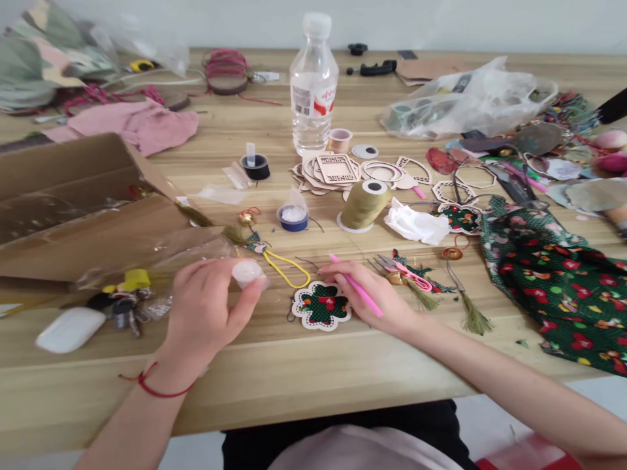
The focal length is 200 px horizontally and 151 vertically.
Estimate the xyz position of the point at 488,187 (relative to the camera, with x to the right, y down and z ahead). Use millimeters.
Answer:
(346, -124, 395)

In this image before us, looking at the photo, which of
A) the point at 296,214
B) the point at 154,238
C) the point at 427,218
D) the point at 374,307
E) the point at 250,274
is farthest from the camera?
the point at 427,218

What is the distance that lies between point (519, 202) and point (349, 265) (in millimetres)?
395

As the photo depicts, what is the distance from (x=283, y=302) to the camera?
280 mm

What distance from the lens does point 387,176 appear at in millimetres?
383

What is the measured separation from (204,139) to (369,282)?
1.645ft

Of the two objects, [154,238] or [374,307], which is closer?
[374,307]

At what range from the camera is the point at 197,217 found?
0.834ft

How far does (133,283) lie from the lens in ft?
0.918

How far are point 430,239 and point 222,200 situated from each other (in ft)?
1.187

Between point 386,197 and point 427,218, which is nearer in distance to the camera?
point 386,197

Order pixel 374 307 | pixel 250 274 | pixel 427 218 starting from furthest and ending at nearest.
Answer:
1. pixel 427 218
2. pixel 374 307
3. pixel 250 274

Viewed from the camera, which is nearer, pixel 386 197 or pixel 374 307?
pixel 374 307

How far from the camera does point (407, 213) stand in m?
0.314

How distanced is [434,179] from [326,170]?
22.3cm

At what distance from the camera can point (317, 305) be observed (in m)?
0.275

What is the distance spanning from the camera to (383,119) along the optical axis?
480 mm

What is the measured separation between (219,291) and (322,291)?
0.468 feet

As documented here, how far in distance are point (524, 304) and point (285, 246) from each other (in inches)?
14.03

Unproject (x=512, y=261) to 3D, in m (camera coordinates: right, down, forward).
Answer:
(0.303, 0.053, 0.303)

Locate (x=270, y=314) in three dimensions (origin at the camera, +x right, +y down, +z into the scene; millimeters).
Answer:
(-58, 142, 273)

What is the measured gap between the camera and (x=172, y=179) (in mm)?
384

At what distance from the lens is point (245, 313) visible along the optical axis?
195mm
